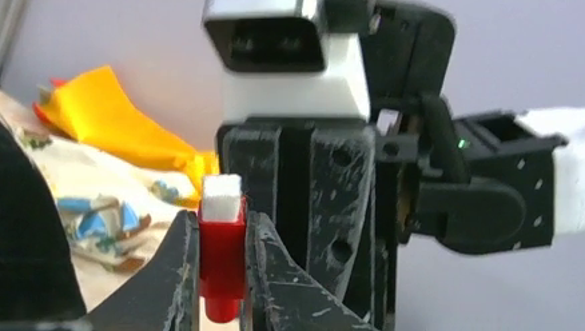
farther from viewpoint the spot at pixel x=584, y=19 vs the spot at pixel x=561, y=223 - The spot at pixel x=584, y=19
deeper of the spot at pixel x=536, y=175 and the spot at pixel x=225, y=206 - The spot at pixel x=536, y=175
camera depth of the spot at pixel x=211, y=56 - 757 mm
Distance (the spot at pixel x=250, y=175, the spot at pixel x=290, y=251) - 32 mm
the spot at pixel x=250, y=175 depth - 216 mm
